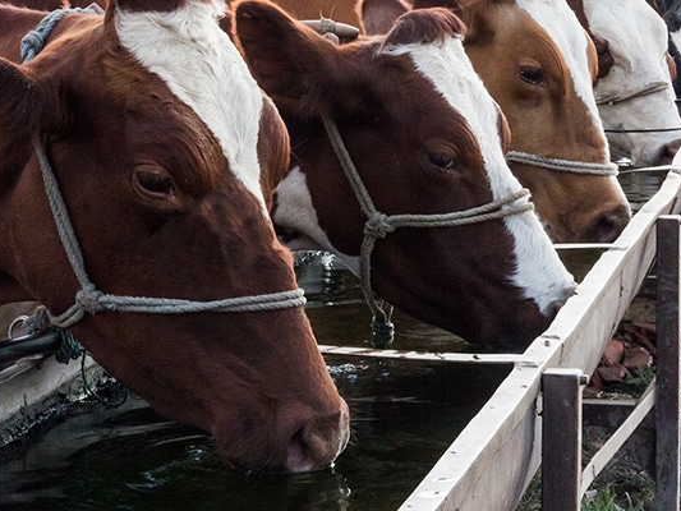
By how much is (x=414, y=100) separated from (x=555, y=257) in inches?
24.3

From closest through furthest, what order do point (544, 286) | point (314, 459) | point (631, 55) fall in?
point (314, 459)
point (544, 286)
point (631, 55)

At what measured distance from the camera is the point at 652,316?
6255 mm

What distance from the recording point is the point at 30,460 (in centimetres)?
388

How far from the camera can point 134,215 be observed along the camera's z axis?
9.23ft

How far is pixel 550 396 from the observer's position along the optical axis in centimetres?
250

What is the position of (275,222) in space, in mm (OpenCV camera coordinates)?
(-208, -104, 4238)

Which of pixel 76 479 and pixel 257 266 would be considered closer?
pixel 257 266

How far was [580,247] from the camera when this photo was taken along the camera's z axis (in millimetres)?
3996

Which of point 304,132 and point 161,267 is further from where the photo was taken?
point 304,132

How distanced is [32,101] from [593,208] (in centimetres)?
252

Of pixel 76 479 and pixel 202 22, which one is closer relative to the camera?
pixel 202 22

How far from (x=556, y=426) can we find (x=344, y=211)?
5.58 ft

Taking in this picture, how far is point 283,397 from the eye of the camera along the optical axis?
2.72 meters

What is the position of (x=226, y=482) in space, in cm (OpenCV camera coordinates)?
(-34, 68, 395)

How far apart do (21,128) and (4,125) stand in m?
0.04

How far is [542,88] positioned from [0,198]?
99.3 inches

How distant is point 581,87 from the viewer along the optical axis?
4.98 metres

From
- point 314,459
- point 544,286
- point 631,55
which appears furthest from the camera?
point 631,55

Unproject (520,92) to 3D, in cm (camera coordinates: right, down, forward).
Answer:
(67, -60, 493)

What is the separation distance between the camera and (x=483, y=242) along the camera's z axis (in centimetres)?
389

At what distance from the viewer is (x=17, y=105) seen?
2754 mm

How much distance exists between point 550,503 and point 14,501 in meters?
1.67
